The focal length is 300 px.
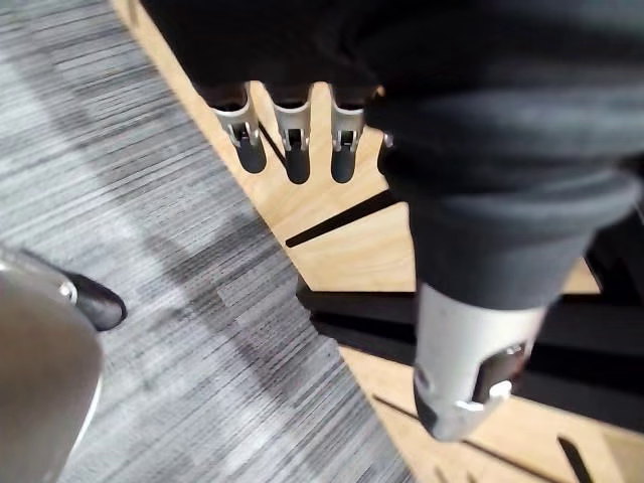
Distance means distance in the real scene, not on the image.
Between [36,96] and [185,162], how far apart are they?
270 millimetres

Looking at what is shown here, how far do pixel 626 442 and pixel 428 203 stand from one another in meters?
0.215

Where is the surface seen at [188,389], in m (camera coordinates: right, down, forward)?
(-0.263, 0.259, 0.565)

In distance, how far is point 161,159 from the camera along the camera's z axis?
2.031 ft

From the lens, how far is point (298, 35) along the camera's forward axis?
0.062 meters

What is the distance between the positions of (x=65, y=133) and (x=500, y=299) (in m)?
0.754

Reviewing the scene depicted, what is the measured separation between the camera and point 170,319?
22.52 inches

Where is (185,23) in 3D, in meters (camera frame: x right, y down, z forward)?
(-0.031, -0.049, 0.066)

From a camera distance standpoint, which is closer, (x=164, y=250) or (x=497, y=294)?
(x=497, y=294)

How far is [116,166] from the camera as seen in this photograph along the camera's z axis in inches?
23.03

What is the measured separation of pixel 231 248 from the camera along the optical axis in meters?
0.637

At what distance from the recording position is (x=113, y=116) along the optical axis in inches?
23.48

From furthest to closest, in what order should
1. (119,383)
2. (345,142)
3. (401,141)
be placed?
1. (119,383)
2. (345,142)
3. (401,141)

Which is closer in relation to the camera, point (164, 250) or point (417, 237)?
point (417, 237)

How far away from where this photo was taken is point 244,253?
0.644 metres

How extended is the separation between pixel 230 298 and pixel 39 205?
0.359 metres

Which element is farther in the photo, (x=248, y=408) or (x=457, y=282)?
(x=248, y=408)

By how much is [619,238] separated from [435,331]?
11.4cm

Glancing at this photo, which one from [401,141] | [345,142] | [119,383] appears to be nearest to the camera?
[401,141]

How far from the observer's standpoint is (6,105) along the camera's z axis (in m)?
0.529

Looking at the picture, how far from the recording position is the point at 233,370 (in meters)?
0.600

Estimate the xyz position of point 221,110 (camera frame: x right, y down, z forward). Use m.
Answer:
(-0.045, -0.058, 0.126)

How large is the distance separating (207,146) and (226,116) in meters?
0.597
